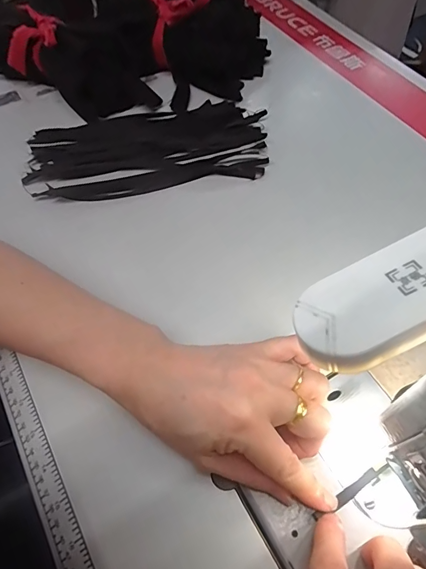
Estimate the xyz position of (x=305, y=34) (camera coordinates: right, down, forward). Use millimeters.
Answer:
(122, -325, 517)

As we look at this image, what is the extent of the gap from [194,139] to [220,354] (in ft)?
0.844

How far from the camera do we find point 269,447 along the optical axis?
0.211m

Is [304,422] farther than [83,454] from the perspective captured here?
No

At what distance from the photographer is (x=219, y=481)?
24.4 cm

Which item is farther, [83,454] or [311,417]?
[83,454]

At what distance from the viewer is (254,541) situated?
0.226m

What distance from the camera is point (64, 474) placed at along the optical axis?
10.02 inches

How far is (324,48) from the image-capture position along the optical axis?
1.632 feet

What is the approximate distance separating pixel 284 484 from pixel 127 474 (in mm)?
98

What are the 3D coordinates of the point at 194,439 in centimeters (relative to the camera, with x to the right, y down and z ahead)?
(-1.0, 8.5, 21.4)

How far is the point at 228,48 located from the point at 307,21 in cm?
17.4

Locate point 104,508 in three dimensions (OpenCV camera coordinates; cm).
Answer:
(-6.6, 13.6, 23.9)

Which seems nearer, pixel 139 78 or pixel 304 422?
pixel 304 422

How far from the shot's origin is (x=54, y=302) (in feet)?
0.824

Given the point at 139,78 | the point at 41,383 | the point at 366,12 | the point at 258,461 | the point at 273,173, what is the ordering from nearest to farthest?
the point at 258,461, the point at 41,383, the point at 273,173, the point at 139,78, the point at 366,12

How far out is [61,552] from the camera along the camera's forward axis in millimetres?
241

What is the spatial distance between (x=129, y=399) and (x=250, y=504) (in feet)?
0.320

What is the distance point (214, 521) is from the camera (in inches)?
9.14

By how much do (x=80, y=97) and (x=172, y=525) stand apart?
38.9cm

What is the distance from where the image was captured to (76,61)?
0.421 m

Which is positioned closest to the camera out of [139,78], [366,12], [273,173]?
[273,173]

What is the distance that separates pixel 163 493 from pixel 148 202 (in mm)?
245
